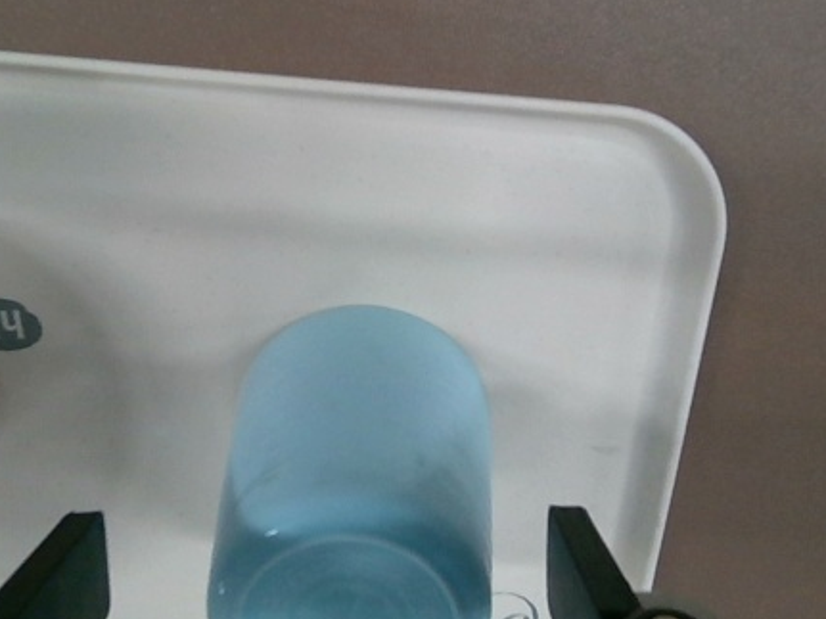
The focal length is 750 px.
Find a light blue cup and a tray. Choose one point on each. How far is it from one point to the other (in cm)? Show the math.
Light blue cup: at (353, 545), depth ≈ 13.0 cm
Tray: at (127, 223), depth ≈ 20.6 cm
Gap across the image ≈ 8.8 cm
Depth gap = 20.6 − 13.0 = 7.6 cm
Straight-line distance = √(gap across the image² + depth gap²) = √(8.8² + 7.6²) = 11.6 cm
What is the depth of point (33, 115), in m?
0.199
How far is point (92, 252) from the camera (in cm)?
20.7
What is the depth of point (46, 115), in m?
0.199
